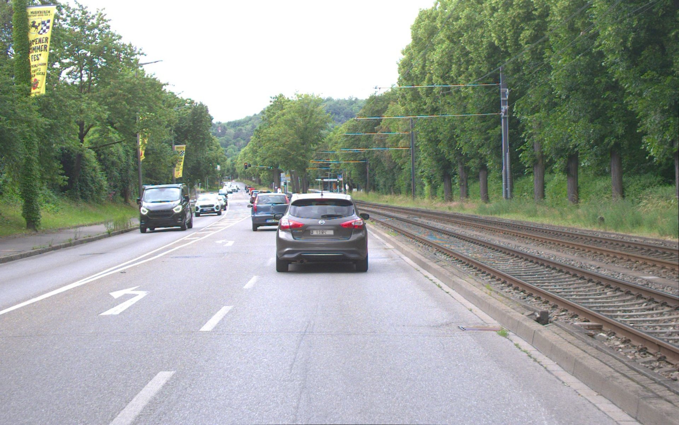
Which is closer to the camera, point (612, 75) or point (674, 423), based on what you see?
point (674, 423)

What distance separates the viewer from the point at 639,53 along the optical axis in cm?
4179

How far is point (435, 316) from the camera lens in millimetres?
14962

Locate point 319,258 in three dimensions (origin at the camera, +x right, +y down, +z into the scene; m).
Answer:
(-0.33, 0.90, 22.23)

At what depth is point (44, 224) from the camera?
4666 cm

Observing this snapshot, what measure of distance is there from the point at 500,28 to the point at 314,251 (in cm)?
4647

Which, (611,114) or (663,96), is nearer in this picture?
(663,96)

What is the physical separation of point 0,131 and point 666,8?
2251cm

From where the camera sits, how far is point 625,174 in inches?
2002

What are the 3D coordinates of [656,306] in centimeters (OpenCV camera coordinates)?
(450, 138, 1708)

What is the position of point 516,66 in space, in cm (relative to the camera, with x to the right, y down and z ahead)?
(972, -761, 6571)

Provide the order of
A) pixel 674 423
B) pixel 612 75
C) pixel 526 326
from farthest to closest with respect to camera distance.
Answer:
1. pixel 612 75
2. pixel 526 326
3. pixel 674 423

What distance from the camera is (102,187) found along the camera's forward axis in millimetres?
75339

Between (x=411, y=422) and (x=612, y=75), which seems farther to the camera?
(x=612, y=75)

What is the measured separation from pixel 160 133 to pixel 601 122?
111ft

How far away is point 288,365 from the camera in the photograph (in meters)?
10.7

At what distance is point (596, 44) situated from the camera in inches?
1974

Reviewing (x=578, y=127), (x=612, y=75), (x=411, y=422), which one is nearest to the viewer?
(x=411, y=422)

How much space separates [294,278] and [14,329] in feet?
27.2

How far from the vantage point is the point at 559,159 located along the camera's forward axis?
71528 mm

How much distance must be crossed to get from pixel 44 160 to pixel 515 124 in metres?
32.5

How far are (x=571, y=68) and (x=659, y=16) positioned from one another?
419 inches

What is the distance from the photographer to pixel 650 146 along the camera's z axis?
164 ft
